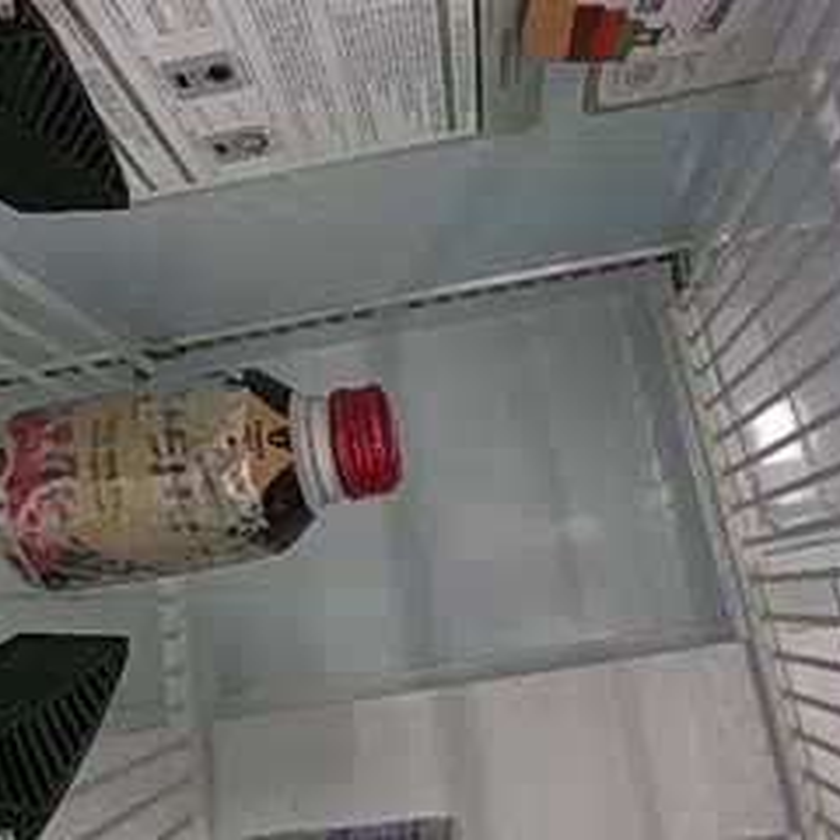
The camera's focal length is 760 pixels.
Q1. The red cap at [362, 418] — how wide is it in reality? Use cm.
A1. Around 2.1 centimetres

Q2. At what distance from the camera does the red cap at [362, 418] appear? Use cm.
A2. Around 24.4 centimetres

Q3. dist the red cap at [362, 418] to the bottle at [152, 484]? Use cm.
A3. Around 6.8 centimetres

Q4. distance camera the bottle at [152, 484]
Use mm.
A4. Around 233 millimetres

